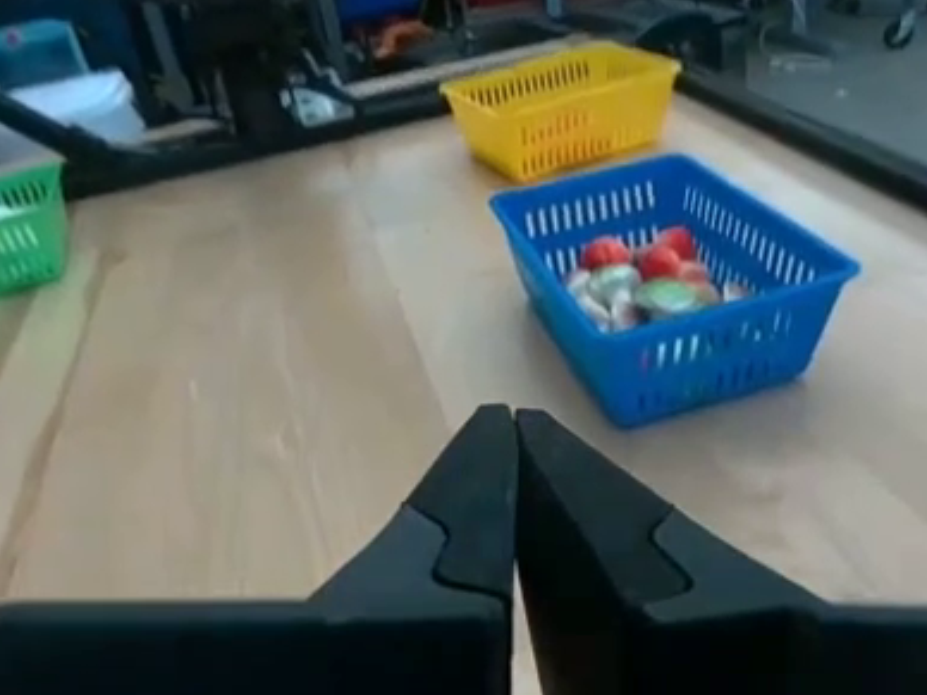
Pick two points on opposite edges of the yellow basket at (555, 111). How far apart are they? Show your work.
Physical size ≈ 15.9 cm
Edge pixels: (463, 138), (673, 80)
Apparent size = √((673 - 463)² + (138 - 80)²) = 218 px
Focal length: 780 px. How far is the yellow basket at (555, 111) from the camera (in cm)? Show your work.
Depth = focal length × physical size / apparent size = 780 × 15.9 / 218 = 56.9 cm
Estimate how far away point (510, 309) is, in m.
0.422
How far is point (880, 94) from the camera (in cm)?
288.6
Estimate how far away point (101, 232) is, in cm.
61.8
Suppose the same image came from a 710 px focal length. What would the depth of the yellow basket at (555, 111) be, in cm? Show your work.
Depth = focal length × physical size / apparent size = 710 × 15.9 / 218 = 51.8 cm
